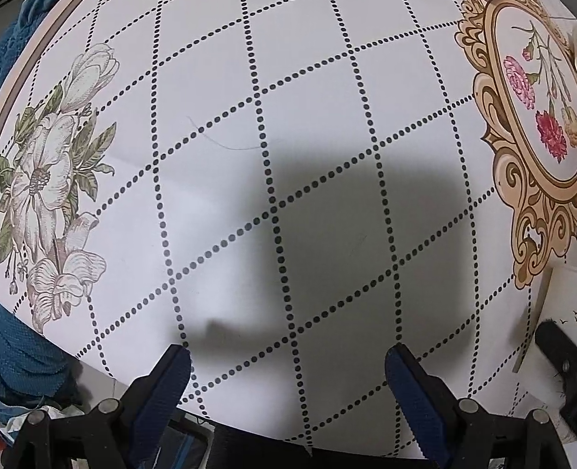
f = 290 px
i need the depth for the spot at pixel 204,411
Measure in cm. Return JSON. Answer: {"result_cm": 14}
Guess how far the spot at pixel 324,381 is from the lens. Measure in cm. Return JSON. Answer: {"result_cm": 14}
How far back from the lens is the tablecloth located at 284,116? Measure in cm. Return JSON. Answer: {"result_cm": 14}
